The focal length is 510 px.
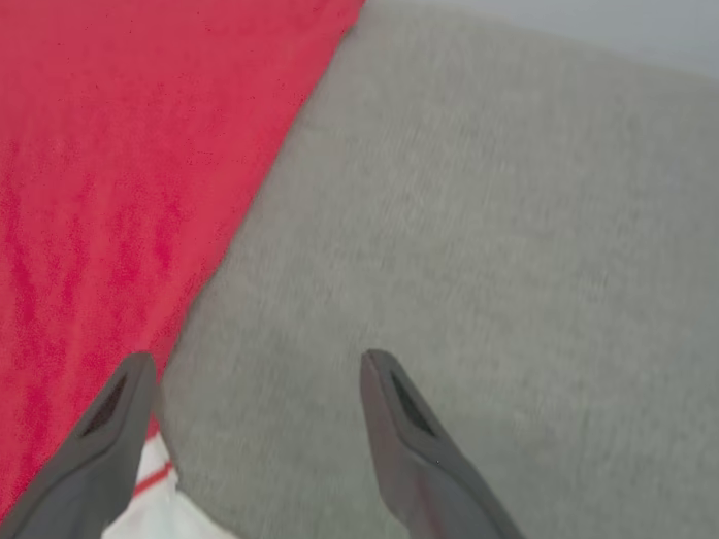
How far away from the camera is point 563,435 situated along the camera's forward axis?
0.21 metres

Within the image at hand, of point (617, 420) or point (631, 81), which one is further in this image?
point (631, 81)

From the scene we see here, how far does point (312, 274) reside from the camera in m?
0.21

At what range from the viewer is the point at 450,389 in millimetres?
206

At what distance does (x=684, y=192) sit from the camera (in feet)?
0.90

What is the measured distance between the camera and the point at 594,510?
7.78 inches

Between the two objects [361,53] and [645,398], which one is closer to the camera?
[645,398]

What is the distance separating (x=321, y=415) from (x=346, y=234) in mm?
79

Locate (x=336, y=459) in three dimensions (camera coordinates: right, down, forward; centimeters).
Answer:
(-0.8, 6.9, 18.7)

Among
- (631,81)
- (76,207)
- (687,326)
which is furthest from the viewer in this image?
(631,81)

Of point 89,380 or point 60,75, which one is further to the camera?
point 60,75

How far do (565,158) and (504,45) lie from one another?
8.2cm

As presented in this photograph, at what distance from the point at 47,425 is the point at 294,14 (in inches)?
9.99

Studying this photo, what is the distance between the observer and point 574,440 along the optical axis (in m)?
0.21

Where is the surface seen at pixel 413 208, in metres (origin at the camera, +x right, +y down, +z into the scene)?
(0.023, -0.027, 0.239)

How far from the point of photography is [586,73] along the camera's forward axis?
12.04 inches

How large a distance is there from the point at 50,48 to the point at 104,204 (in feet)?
0.40

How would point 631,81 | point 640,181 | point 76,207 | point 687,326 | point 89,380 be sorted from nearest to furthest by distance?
1. point 89,380
2. point 76,207
3. point 687,326
4. point 640,181
5. point 631,81

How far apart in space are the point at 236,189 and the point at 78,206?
0.07 meters

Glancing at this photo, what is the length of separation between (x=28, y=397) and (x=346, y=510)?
0.415ft

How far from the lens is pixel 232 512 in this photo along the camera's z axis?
0.572 feet

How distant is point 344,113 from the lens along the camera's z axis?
0.26 meters

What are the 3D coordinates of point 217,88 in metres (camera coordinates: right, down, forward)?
(-0.075, -0.097, 0.263)
